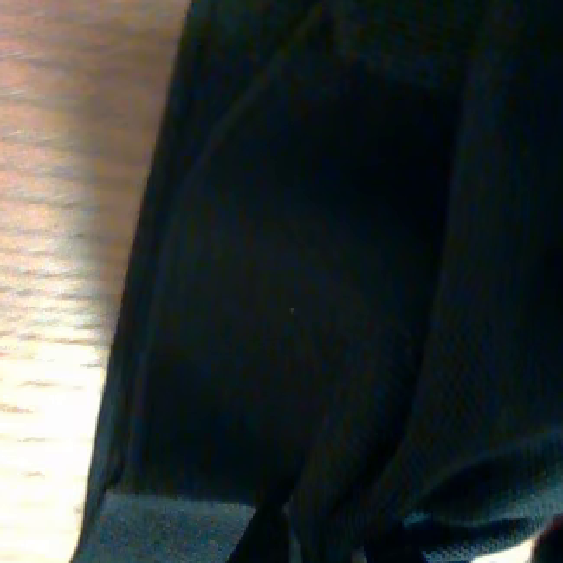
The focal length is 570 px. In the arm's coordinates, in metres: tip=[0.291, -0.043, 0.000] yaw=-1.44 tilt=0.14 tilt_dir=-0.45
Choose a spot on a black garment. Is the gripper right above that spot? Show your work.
Black garment: at (416, 129)
Spot straight below the gripper: (317, 465)
Error right in the image: about 0.015 m
Error up in the image: about 0.060 m
Image right, in the arm's axes = (cos(yaw), sin(yaw)) = (cos(-1.44), sin(-1.44)) = (0.130, -0.991)
Image up, in the arm's axes = (-sin(yaw), cos(yaw)) = (0.991, 0.130)
Move = error right * image right + error up * image up = 0.015 * (0.130, -0.991) + 0.060 * (0.991, 0.130) = (0.061, -0.007) m
Target = tip + move = (0.291, -0.043) + (0.061, -0.007) = (0.352, -0.050) m
Distance to move = sqrt(0.061^2 + (-0.007)^2) = 0.061 m
Lined up (within 0.02 m)? 0.061 >= 0.02, so no
